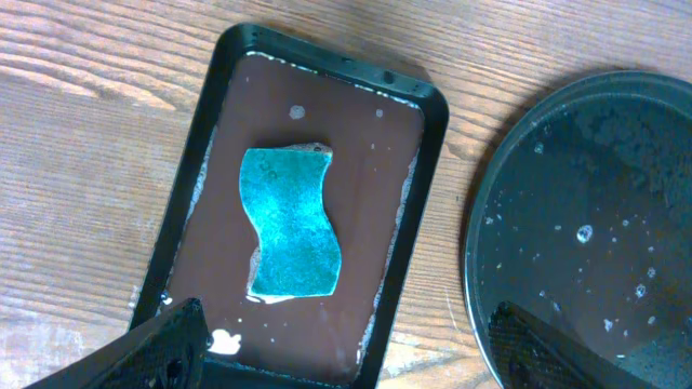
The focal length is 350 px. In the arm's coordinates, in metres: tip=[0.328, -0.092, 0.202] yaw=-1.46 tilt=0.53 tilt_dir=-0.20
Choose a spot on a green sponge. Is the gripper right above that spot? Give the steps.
Green sponge: pixel (296, 270)
Spot straight below the gripper: (306, 247)
Offset right in the picture: about -0.007 m
Offset up in the picture: about -0.018 m
Picture right, in the arm's axes = (cos(yaw), sin(yaw)) = (cos(-1.46), sin(-1.46)) = (0.111, -0.994)
Picture up, in the arm's axes = (-sin(yaw), cos(yaw)) = (0.994, 0.111)
Move = offset right * picture right + offset up * picture up = -0.007 * (0.111, -0.994) + (-0.018) * (0.994, 0.111) = (-0.019, 0.005) m
New position = tip + move = (0.328, -0.092) + (-0.019, 0.005) = (0.309, -0.087) m
Length of the move = sqrt((-0.019)^2 + 0.005^2) = 0.01965 m
Lined up (within 0.02 m)? 0.01965 < 0.02, so yes
